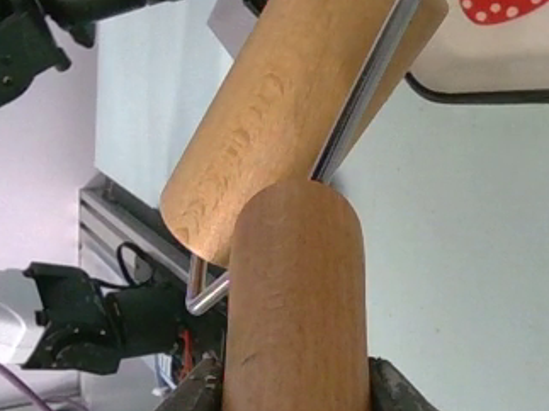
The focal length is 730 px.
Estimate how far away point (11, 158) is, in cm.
86.1
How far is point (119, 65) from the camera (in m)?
0.776
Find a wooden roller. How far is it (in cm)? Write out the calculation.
Pixel: (260, 133)
Edges: (233, 66), (333, 121)
Apparent span = sqrt((333 - 233)^2 + (121 - 66)^2) = 114 px
Actual span ≈ 3.0 cm
Distance = focal length * actual span / apparent span = 730 * 3.0 / 114 = 19.2 cm
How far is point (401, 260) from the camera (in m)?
0.432
